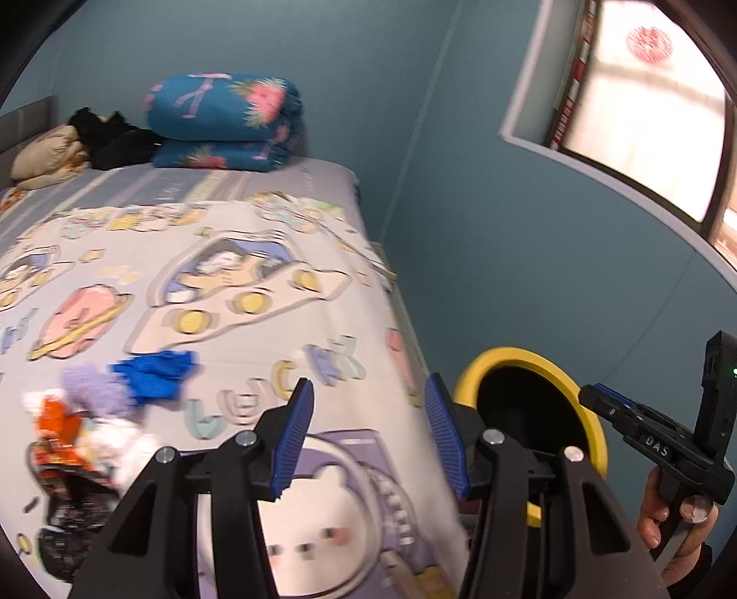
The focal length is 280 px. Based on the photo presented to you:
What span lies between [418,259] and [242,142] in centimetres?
91.7

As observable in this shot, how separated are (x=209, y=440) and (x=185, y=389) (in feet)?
0.217

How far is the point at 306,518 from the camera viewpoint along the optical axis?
0.187 metres

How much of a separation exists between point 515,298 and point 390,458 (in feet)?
1.805

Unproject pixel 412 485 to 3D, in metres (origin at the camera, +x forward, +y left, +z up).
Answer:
(0.266, -0.048, -0.189)

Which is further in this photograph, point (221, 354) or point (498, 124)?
point (498, 124)

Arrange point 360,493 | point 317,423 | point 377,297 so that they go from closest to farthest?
point 360,493 → point 317,423 → point 377,297

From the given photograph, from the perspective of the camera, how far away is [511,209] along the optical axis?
0.679 metres

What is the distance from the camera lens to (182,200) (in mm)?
682

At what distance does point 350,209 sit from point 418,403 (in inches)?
26.43

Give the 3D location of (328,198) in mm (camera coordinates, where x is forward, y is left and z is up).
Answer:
(870, 131, 374)

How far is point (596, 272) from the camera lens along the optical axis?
16.57 inches

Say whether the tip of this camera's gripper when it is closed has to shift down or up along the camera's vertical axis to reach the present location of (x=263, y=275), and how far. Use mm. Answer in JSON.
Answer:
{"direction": "up", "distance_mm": 92}

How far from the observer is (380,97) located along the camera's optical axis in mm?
1194

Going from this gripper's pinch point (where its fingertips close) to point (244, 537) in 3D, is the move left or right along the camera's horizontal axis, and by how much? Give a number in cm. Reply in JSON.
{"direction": "left", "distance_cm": 2.6}

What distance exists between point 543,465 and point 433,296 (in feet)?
3.445

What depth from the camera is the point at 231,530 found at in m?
0.043

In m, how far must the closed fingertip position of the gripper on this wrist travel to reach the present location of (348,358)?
0.247

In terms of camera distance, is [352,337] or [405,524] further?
[352,337]

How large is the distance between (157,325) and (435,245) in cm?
101.5

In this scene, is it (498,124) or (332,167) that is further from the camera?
(332,167)

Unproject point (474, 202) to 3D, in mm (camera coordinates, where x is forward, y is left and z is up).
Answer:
(850, -355, 371)

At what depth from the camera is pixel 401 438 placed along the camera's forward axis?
1.008ft

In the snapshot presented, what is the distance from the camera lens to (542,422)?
393mm

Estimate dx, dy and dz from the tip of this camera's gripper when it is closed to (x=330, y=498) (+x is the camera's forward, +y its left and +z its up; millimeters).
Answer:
(79, 34, -129)

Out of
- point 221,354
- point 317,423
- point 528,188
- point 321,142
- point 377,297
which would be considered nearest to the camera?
point 317,423

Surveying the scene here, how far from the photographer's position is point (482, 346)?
770 millimetres
